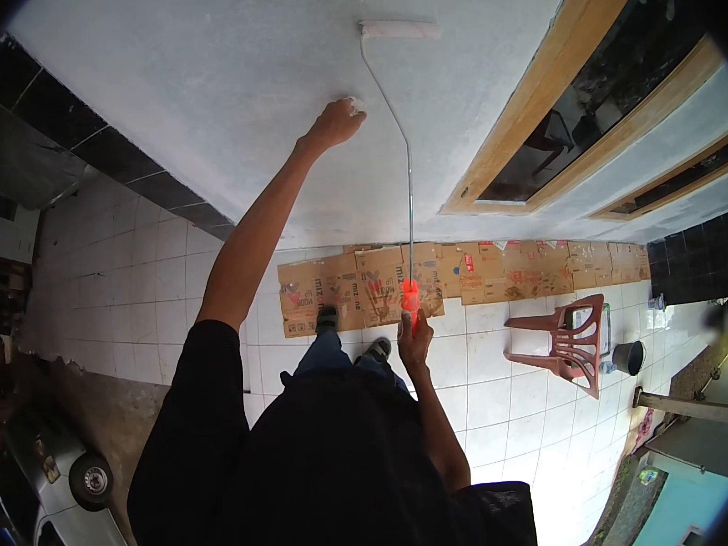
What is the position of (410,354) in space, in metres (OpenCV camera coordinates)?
(0.089, 0.156, 0.516)

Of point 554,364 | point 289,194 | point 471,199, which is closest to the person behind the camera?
point 289,194

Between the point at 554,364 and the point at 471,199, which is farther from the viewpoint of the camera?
the point at 554,364

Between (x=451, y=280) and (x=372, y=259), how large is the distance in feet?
1.561

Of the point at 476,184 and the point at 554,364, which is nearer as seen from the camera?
the point at 476,184

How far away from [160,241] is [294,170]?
1.971 m

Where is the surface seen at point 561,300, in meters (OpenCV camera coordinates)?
(1.343, 0.176, 1.551)

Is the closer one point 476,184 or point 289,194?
point 289,194

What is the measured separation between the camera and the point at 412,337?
514 millimetres

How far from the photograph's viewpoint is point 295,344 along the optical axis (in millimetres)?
1516

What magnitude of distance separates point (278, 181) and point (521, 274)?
165.1 cm

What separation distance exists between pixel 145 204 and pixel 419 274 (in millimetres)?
2229

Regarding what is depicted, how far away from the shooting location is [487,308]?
5.081ft

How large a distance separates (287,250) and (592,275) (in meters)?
2.143

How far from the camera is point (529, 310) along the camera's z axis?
152.1 cm

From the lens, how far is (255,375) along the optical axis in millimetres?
1509

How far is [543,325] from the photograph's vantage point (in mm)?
1210

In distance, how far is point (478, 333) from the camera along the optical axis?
4.974 ft

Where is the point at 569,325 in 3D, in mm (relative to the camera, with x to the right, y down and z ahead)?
(989, 242, 1061)

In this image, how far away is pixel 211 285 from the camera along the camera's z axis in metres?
0.310

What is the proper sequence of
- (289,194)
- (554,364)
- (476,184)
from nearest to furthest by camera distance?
(289,194) < (476,184) < (554,364)

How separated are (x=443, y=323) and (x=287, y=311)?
2.929ft

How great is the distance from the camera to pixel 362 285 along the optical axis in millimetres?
1572
